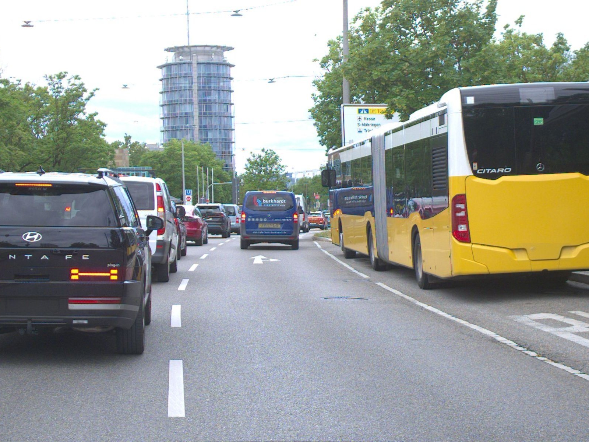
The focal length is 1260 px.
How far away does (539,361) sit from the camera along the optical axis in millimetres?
12120

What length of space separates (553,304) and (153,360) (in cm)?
752

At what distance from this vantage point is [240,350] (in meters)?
12.7

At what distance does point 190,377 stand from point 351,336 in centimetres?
357

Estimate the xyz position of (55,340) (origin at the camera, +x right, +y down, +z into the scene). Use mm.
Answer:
(-2185, 1086, 11513)

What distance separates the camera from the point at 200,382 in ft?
34.3

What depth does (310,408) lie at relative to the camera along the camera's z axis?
9.25 meters

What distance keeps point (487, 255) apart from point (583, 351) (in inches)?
207

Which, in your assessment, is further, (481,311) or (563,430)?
(481,311)

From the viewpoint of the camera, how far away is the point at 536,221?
1772 cm

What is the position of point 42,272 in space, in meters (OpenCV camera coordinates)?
(-2.12, 0.43, 10.57)

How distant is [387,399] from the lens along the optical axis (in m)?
9.73

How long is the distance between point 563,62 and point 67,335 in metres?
40.1

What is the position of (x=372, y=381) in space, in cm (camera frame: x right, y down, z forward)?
(66, 133, 1061)

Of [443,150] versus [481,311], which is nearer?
[481,311]

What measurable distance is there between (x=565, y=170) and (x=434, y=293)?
126 inches

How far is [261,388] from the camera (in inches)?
400

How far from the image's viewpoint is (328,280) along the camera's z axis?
23497 mm

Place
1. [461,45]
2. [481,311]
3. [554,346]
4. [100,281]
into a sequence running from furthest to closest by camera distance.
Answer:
[461,45], [481,311], [554,346], [100,281]

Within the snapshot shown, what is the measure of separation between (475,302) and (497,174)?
6.24ft

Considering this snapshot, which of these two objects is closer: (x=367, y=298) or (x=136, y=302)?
(x=136, y=302)

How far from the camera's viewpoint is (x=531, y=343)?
43.9 ft

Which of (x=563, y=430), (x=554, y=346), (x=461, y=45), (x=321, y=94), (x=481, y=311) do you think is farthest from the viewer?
(x=321, y=94)
